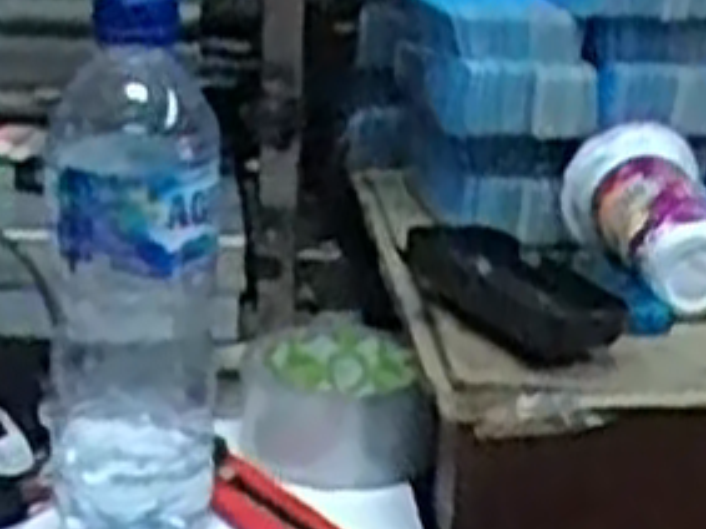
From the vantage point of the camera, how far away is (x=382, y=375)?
0.88 meters

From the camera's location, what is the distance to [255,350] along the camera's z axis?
85.6 cm

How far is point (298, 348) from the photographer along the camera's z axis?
87.4 cm

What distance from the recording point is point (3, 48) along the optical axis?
95.2cm

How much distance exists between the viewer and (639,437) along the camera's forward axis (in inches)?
27.71

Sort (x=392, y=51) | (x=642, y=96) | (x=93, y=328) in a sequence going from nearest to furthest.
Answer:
(x=93, y=328)
(x=642, y=96)
(x=392, y=51)

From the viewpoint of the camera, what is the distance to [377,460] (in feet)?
2.74

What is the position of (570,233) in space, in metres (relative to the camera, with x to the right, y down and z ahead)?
(0.104, -0.015, 0.873)

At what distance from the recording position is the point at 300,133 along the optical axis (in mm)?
918

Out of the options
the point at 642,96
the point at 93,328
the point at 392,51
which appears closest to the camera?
the point at 93,328

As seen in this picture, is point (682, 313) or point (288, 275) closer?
point (682, 313)

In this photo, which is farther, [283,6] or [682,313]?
[283,6]

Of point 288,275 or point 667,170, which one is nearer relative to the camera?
point 667,170

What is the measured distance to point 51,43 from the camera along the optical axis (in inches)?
37.93

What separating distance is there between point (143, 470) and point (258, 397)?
100 millimetres

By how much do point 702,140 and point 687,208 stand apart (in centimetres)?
8.2

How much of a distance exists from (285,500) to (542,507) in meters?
0.14

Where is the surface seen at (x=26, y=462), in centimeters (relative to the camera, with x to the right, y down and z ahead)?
(-13.8, 8.4, 78.9)

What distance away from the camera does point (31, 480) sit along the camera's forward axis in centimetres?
78.2

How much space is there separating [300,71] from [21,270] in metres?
0.17

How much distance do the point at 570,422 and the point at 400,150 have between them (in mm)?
354

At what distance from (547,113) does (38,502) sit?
303 mm

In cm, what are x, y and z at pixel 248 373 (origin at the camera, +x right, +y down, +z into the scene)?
(-4.8, 5.0, 85.4)
